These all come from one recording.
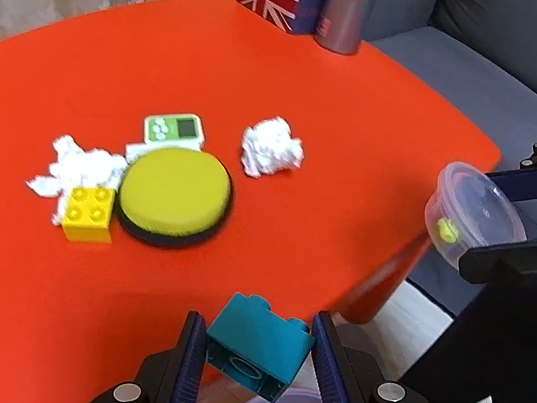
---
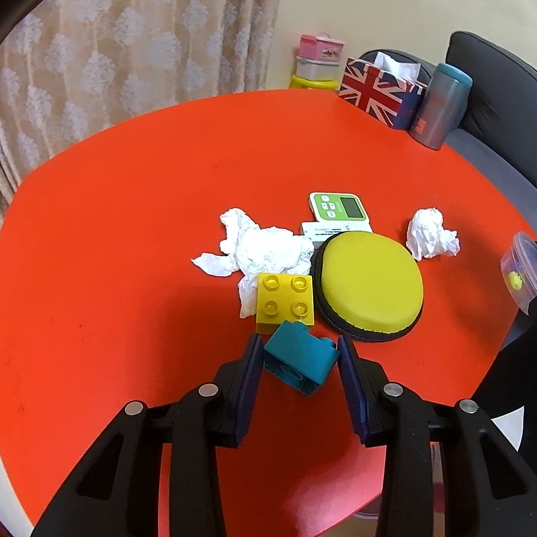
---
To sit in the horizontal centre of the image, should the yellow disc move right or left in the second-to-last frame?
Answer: right
